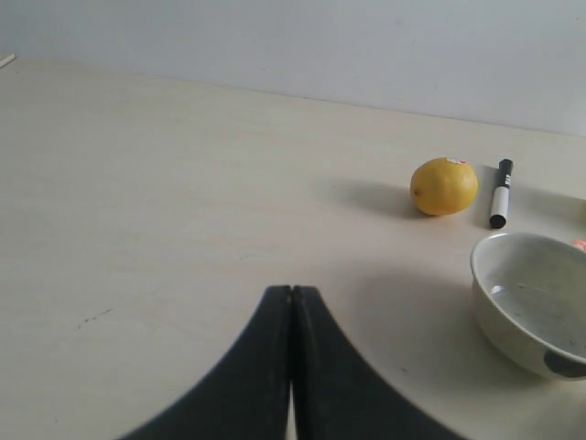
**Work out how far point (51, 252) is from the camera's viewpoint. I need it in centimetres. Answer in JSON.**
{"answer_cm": 35.8}

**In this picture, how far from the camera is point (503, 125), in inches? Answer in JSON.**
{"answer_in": 27.5}

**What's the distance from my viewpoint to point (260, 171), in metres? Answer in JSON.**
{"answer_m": 0.494}

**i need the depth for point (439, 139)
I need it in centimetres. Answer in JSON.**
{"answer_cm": 62.5}

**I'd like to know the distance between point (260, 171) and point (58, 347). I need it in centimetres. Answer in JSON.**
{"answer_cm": 26.4}

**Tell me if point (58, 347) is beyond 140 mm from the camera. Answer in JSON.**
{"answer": true}

